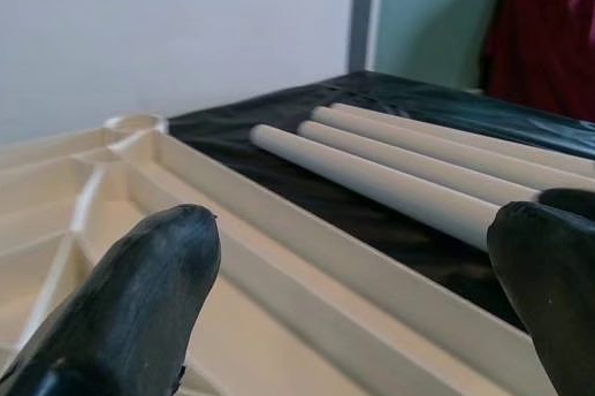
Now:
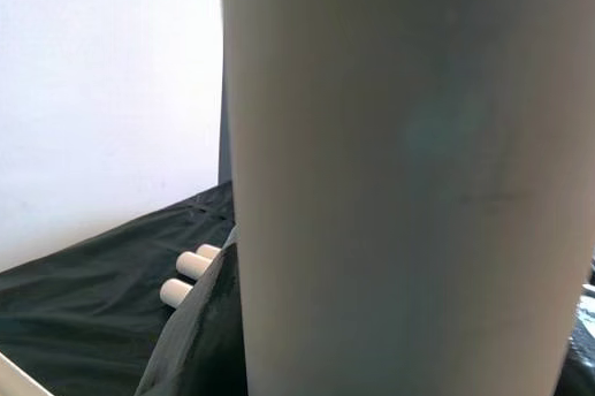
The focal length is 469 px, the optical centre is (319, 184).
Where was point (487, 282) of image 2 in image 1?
out of view
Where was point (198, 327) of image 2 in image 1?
on the gripper
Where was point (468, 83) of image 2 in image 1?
out of view
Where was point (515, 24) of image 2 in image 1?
out of view
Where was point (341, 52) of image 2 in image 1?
out of view
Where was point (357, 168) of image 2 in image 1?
out of view
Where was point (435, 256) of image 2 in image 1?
out of view
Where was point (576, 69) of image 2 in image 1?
out of view
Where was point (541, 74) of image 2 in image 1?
out of view
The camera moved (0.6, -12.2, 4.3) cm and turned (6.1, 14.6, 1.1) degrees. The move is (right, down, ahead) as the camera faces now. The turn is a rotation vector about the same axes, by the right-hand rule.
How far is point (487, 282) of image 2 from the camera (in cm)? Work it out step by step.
In image 1: out of view, so can't triangulate
Depth ≈ 5.3 cm
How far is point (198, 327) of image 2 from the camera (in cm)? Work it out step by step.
In image 1: it moves with the camera, so can't triangulate
Depth ≈ 6.5 cm
